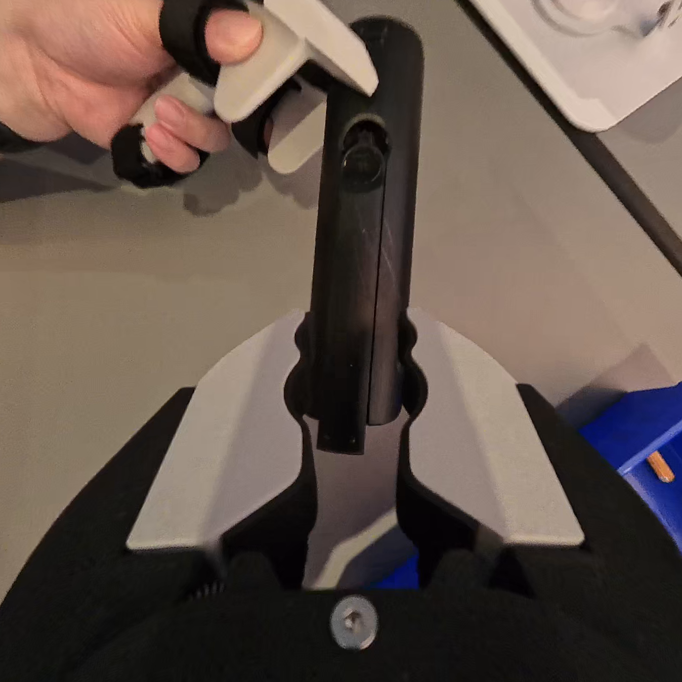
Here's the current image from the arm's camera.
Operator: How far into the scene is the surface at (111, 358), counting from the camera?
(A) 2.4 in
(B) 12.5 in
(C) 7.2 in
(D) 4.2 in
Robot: B
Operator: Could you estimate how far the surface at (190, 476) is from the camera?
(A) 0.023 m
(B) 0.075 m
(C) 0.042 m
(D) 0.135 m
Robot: B
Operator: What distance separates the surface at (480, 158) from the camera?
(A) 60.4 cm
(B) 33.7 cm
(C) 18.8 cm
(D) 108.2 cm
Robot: B
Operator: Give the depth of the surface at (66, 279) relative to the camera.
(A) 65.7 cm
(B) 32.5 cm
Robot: B
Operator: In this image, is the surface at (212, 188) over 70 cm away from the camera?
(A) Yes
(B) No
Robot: B
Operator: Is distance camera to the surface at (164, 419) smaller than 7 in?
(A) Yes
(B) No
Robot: A
